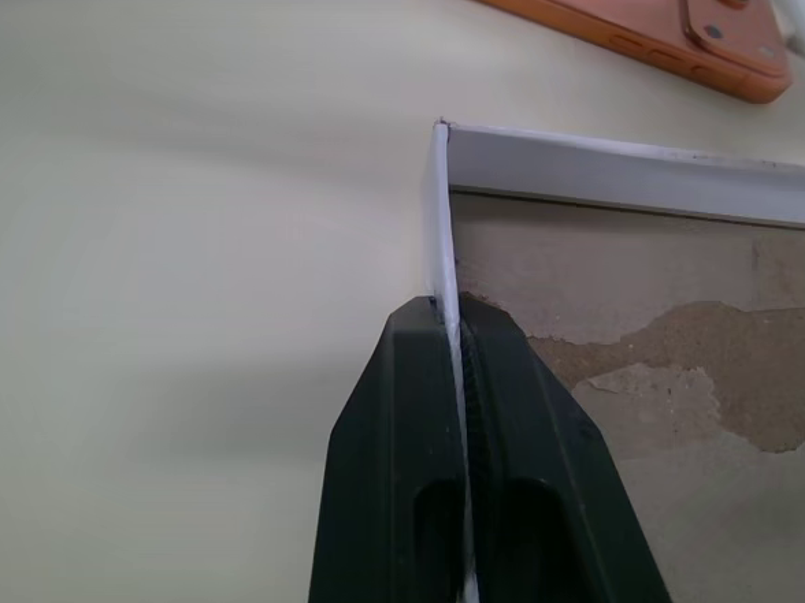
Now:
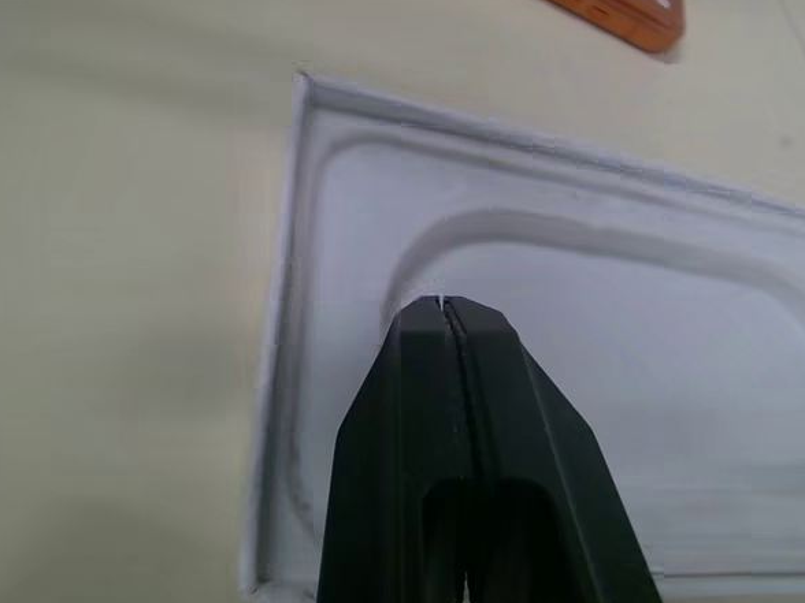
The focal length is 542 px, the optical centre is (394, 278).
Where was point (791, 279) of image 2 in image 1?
out of view
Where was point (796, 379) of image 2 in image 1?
out of view
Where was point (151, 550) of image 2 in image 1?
out of view
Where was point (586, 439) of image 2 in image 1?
on the gripper
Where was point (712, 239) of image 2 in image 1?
out of view
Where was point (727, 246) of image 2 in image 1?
out of view
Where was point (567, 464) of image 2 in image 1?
on the gripper
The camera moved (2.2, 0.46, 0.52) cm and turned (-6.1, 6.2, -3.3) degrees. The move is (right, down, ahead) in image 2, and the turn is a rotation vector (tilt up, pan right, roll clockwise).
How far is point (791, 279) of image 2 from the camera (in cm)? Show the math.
Match in image 1: out of view, so can't triangulate
Depth by eye ≈ 14.1 cm
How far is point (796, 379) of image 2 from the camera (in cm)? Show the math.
Match in image 1: out of view, so can't triangulate
Depth by eye ≈ 13.2 cm
